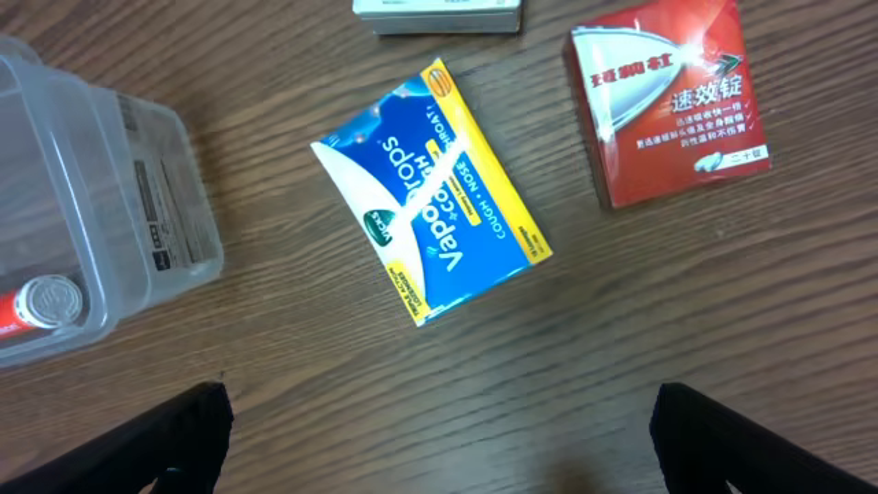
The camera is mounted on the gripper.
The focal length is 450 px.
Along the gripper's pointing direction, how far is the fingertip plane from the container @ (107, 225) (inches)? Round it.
4 inches
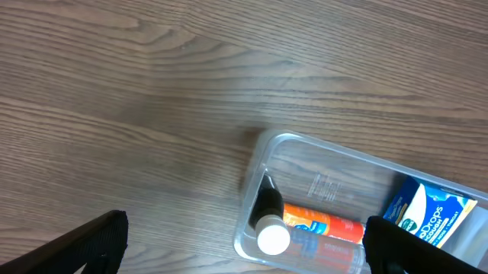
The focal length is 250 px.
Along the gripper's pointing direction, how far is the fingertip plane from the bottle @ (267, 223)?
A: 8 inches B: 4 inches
B
